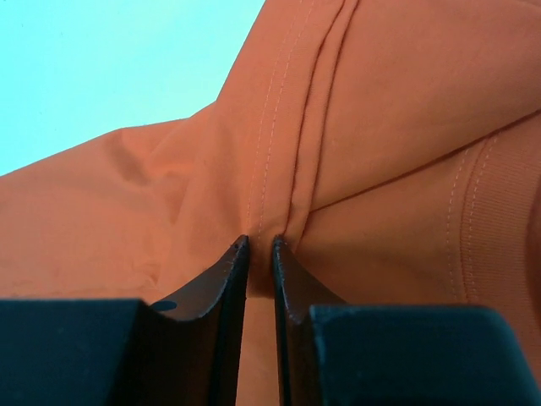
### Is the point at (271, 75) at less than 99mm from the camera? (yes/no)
No

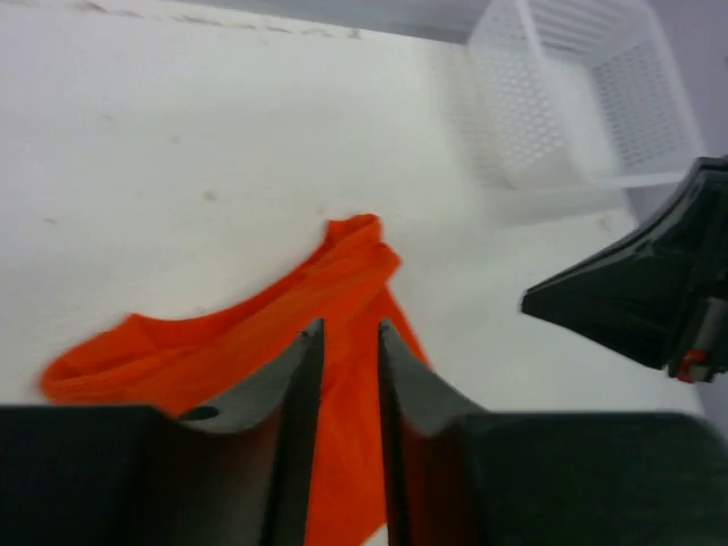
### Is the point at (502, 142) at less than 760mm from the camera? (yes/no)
Yes

